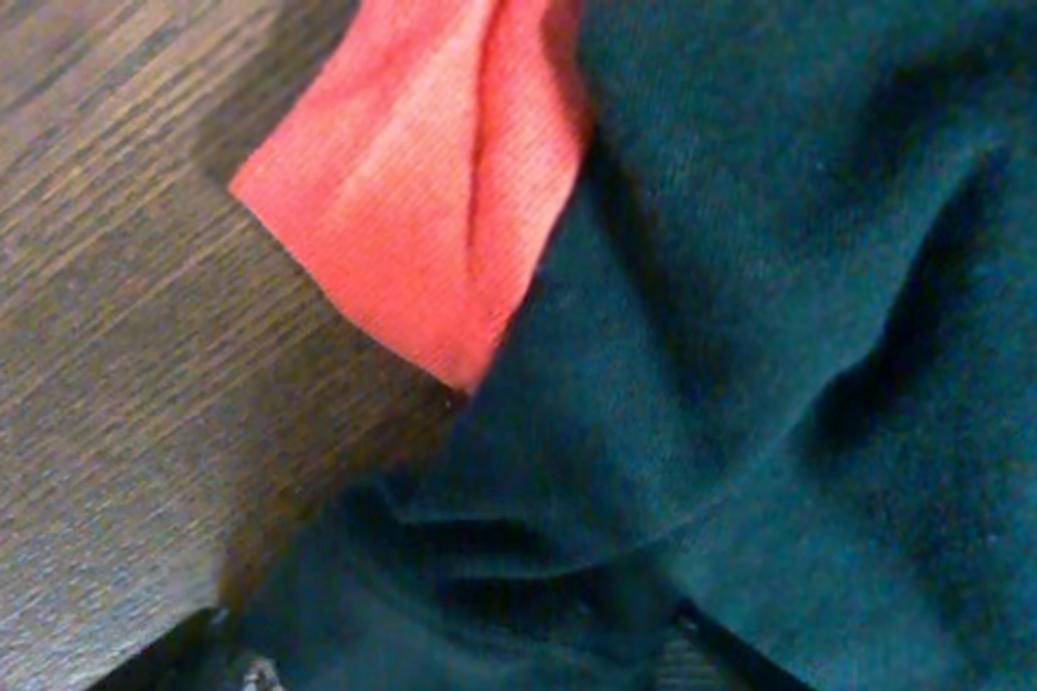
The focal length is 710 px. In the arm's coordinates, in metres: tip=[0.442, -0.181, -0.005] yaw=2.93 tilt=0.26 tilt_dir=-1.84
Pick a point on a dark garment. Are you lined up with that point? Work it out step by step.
Dark garment: pixel (799, 326)
Where the gripper would land: (444, 645)
Gap right in the picture ~ 0.036 m
Gap up in the picture ~ 0.045 m
Picture right, in the arm's axes = (cos(yaw), sin(yaw)) = (cos(2.93), sin(2.93)) = (-0.978, 0.210)
Picture up, in the arm's axes = (-sin(yaw), cos(yaw)) = (-0.210, -0.978)
Move = gap right * picture right + gap up * picture up = 0.036 * (-0.978, 0.210) + 0.045 * (-0.210, -0.978) = (-0.045, -0.036) m
Goal = tip + move = (0.442, -0.181) + (-0.045, -0.036) = (0.397, -0.217) m
Distance to move = sqrt((-0.045)**2 + (-0.036)**2) = 0.058 m
Lined up (within 0.02 m)? 0.058 >= 0.02, so no
